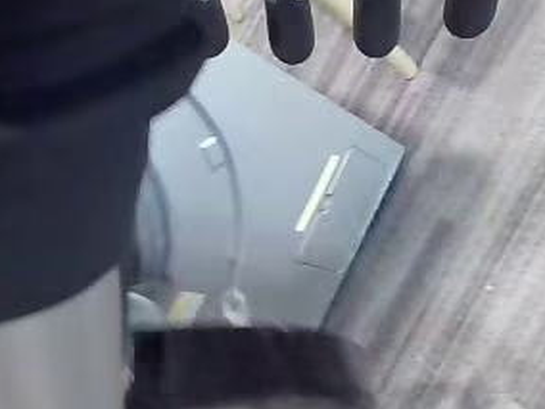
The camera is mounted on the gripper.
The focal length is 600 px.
Operator: Depth of point (544, 66) from the viewer in mm?
Robot: Relative to the camera, point (544, 66) sits at a depth of 618 millimeters.
Operator: Estimate how far from the lens point (96, 313) is. Report lengths in mm.
Robot: The estimated depth of point (96, 313) from the camera is 73 millimeters.
Operator: From the camera's viewpoint, is point (231, 288) closer in than point (77, 208)?
Robot: No
Operator: Depth estimate for point (98, 208), please. Report lengths in mm.
Robot: Point (98, 208) sits 65 millimeters from the camera.
Operator: I'd like the distance from the camera to point (0, 288). Report lengths in mm.
Robot: The distance from the camera to point (0, 288) is 63 millimeters.
